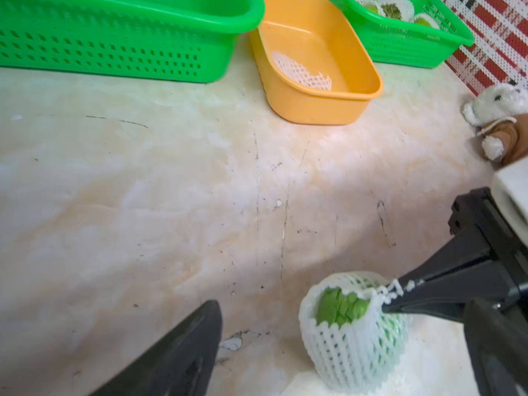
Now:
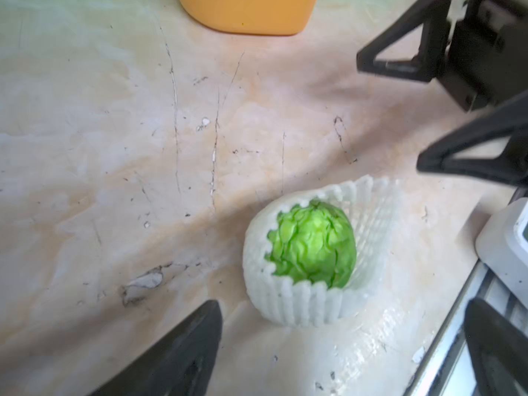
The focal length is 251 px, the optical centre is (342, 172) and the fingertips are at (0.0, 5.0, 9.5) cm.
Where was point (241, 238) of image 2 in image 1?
[300, 311]
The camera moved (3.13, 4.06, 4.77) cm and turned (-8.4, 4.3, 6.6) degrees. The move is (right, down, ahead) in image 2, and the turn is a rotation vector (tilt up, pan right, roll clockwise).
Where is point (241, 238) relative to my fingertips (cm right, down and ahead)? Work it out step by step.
Match in image 1: (300, 311)
Lens distortion: small
Corrected for the turn = (300, 311) rotated by (8.4, -4.3, -6.6) degrees = (297, 272)
Disparity in x = 297 - 241 = 56 px
Pixels from centre = 297 - 342 = -45 px
Depth = (focal length × move right - pixels from centre × move ahead) / disparity = (251 × 3.13 - (-45) × 4.77) / 56 = (785.63 - (-214.65)) / 56 = 1000.28 / 56 = 17.9 cm
Right of the camera ≈ -7.2 cm
Down from the camera ≈ 4.4 cm
From the fingertips = (right, down, depth) - fingertips = (-7.2, 4.4, 17.9) - (0.0, 5.0, 9.5) = (-7.2, -0.6, 8.4) cm
Between the fingers? no
